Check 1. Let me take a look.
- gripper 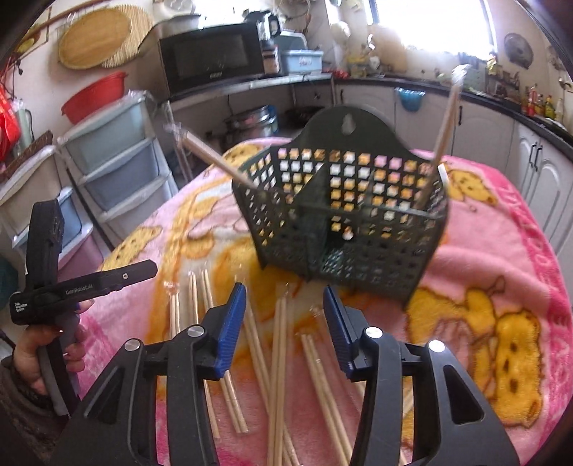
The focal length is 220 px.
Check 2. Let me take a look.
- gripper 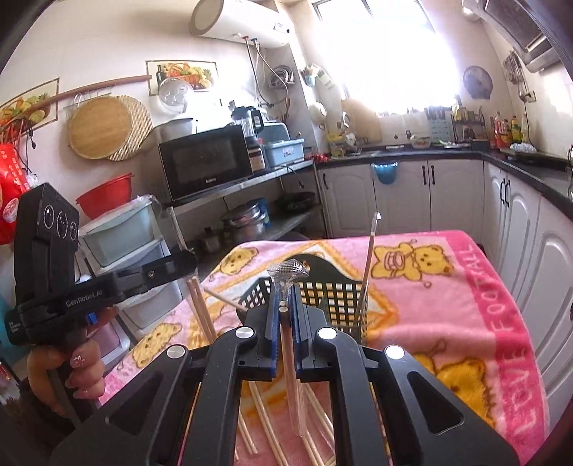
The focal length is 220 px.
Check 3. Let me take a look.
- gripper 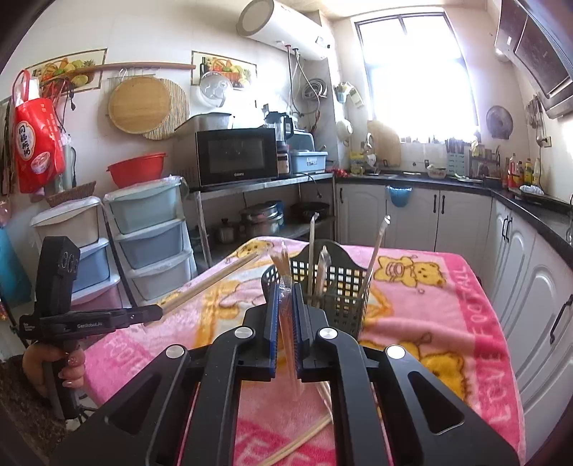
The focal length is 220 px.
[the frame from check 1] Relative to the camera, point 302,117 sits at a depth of 1.234 m.
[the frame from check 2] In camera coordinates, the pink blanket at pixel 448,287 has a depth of 0.346 m.
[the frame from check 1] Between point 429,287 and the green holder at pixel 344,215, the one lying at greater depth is point 429,287.
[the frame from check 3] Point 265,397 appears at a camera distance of 0.247 m.
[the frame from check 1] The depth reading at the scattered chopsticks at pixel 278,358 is 0.170 m.
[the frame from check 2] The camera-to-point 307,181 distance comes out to 1.717 m.
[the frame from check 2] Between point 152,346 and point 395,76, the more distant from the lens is point 395,76.
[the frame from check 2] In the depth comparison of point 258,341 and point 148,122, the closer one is point 258,341.
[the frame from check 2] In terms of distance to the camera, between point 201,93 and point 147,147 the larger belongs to point 201,93.
